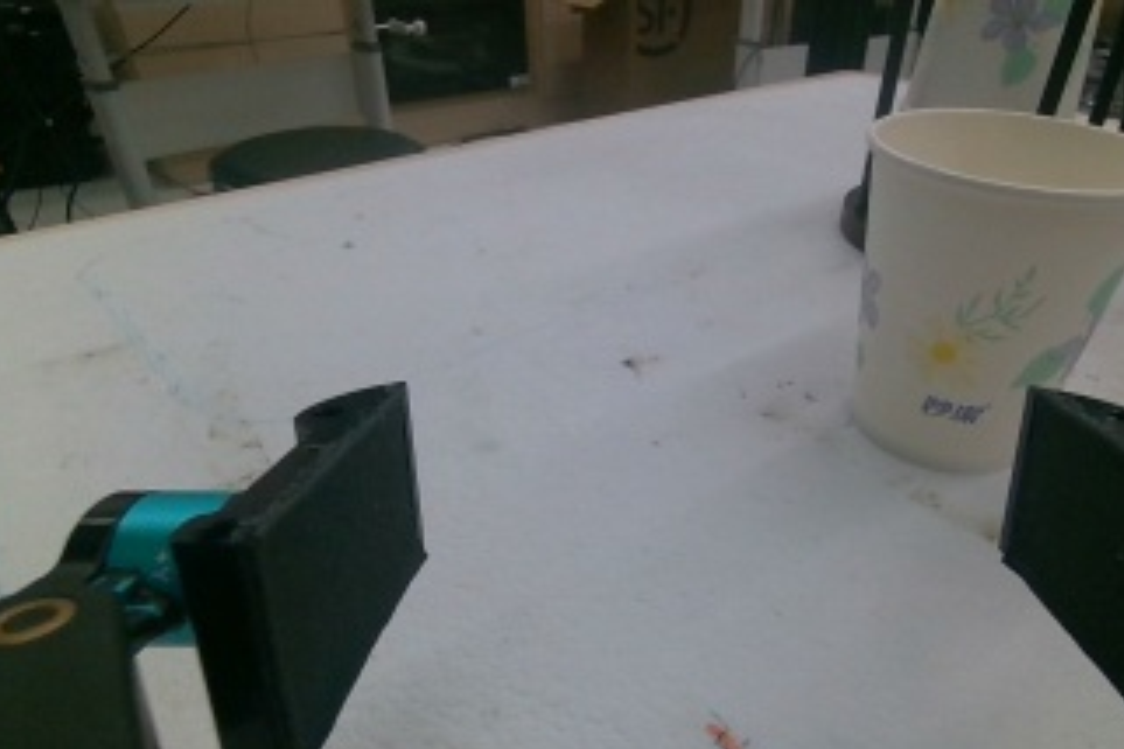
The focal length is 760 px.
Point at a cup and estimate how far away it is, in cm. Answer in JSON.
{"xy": [1017, 197], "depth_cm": 16.3}
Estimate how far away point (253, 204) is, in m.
0.364
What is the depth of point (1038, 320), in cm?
18.0
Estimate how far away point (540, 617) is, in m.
0.164
